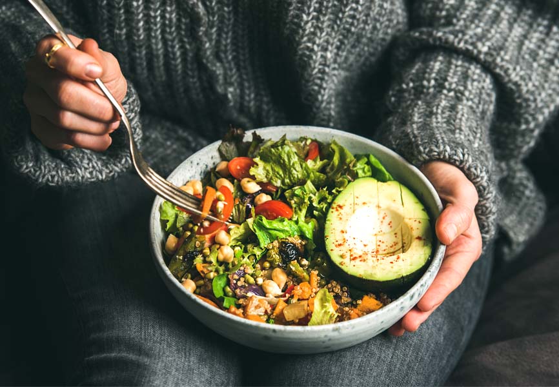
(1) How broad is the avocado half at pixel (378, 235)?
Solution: 76 mm
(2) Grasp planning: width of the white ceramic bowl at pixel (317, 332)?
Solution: 192 mm
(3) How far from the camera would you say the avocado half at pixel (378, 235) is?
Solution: 626 mm
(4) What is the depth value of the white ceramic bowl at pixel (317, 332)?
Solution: 566 mm
